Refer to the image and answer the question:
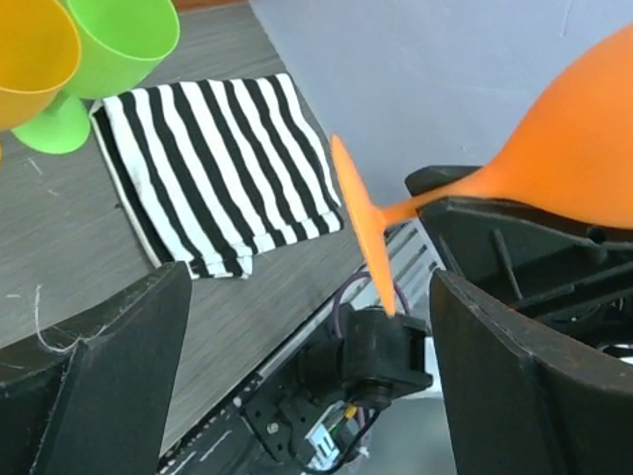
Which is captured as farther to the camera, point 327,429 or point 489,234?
point 327,429

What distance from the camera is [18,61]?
354 millimetres

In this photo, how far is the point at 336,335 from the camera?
604 mm

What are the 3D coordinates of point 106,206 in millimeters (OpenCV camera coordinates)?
(-193, -28, 485)

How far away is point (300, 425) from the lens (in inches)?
21.44

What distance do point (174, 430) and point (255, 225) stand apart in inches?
8.83

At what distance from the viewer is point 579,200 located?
18.6 cm

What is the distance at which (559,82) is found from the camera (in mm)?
187

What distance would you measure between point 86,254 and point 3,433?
16.85 inches

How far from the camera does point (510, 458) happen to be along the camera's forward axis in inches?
3.58

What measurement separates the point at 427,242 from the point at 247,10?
0.42 metres

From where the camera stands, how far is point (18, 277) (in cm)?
41.6

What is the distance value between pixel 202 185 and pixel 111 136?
102 millimetres

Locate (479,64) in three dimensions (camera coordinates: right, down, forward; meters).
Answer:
(0.201, -0.214, 0.648)

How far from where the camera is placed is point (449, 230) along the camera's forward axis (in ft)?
0.68

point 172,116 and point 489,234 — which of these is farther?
point 172,116

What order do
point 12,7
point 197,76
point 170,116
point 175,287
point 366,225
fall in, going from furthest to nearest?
point 197,76, point 170,116, point 12,7, point 366,225, point 175,287

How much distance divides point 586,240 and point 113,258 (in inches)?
15.39

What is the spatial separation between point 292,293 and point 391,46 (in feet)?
1.15

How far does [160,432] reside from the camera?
12.8cm

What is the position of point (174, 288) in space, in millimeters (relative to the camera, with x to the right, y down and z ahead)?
(-36, 13, 135)

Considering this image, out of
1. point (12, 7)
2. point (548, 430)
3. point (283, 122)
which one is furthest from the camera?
point (283, 122)

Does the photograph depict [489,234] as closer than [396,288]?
Yes
